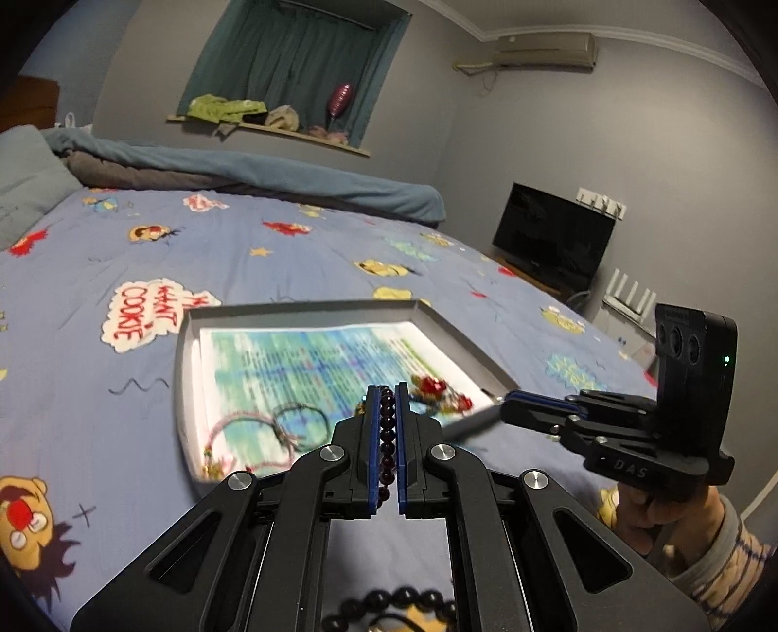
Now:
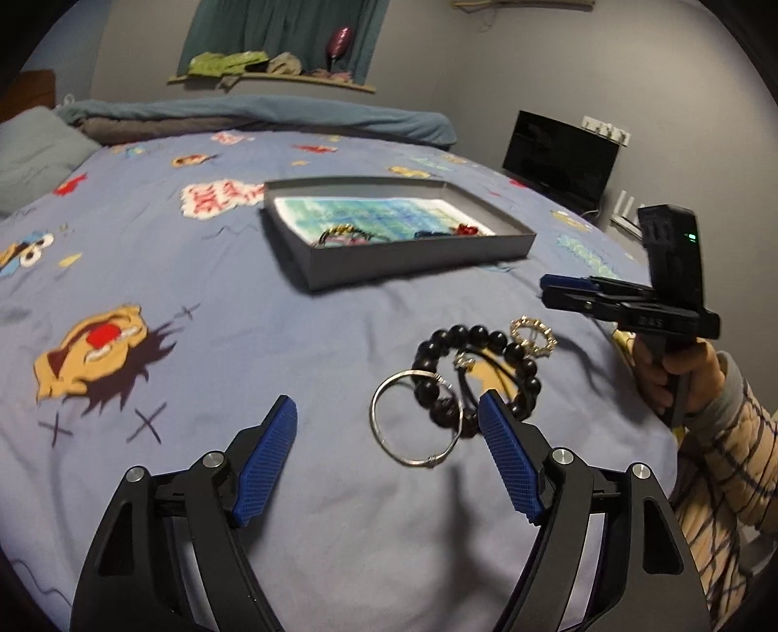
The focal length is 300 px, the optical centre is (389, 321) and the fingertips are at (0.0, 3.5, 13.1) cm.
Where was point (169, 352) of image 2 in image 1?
[71, 570]
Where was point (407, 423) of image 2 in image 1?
out of view
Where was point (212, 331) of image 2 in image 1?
[105, 556]
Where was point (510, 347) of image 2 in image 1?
[445, 606]
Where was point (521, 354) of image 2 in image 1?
[455, 615]
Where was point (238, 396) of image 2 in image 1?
out of view
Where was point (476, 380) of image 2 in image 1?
out of view
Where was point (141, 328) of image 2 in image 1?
[48, 522]
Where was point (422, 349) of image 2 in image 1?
[326, 624]
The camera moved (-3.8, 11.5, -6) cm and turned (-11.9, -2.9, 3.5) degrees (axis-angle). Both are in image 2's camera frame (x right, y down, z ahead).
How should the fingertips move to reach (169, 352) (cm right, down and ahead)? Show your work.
Same point in image 1: (71, 570)
Lens distortion: too large to triangulate
Depth by eye ≈ 13.4 cm
Right of the camera ≈ -12.3 cm
Down from the camera ≈ 1.7 cm
From the fingertips = (right, down, depth) - fingertips = (-12.3, 1.7, 13.4) - (0.0, 3.5, 13.1) = (-12.3, -1.8, 0.3) cm
Between the fingers? no
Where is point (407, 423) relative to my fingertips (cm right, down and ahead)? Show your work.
Same point in image 1: out of view, so can't triangulate
Depth by eye ≈ 14.4 cm
Right of the camera ≈ 0.9 cm
Down from the camera ≈ 5.1 cm
From the fingertips = (right, down, depth) - fingertips = (0.9, 5.1, 14.4) - (0.0, 3.5, 13.1) = (0.9, 1.6, 1.3) cm
Between the fingers? no
